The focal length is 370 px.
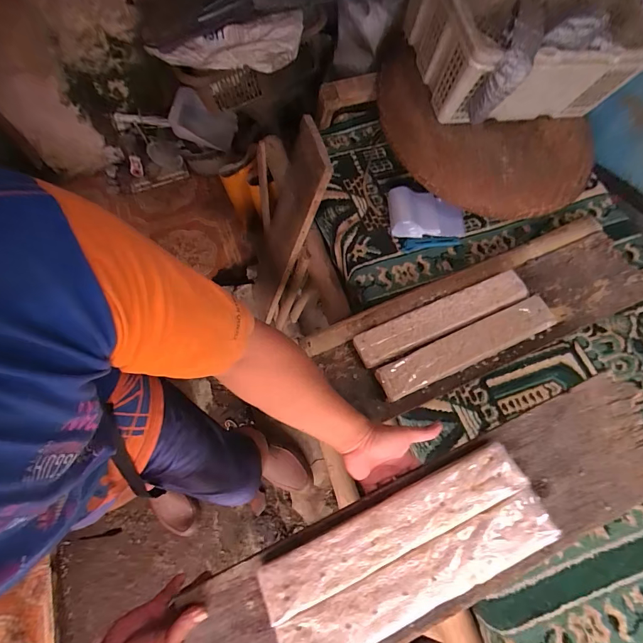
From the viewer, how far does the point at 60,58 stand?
4.291 ft

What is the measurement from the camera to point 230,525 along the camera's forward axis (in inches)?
46.02

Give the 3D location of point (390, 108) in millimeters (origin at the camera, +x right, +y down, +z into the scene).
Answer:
(164, -502, 872)

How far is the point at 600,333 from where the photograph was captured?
2.562 feet

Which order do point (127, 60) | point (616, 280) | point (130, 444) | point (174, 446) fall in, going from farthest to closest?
point (127, 60) > point (616, 280) > point (174, 446) > point (130, 444)

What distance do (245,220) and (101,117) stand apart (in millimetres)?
760

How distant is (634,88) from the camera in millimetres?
843

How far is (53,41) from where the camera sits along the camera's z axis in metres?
1.265

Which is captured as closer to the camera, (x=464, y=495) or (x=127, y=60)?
(x=464, y=495)

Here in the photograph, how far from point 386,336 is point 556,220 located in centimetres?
55.2

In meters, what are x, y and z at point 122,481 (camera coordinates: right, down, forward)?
(-0.321, 0.259, 0.597)

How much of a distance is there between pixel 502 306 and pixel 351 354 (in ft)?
1.050

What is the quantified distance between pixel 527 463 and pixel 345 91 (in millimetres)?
898

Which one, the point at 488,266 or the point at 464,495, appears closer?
the point at 464,495

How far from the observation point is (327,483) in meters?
1.113

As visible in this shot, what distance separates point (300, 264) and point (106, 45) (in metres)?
1.146

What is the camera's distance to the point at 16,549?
11.81 inches

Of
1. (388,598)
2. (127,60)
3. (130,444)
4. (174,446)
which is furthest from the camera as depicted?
(127,60)

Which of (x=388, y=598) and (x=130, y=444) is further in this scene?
(x=130, y=444)

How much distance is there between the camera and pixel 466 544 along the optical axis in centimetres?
47.3

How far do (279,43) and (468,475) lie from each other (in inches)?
49.09

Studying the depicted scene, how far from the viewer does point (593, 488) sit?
522 mm

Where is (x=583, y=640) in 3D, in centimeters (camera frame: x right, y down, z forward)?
(40.5, 49.3, 57.1)
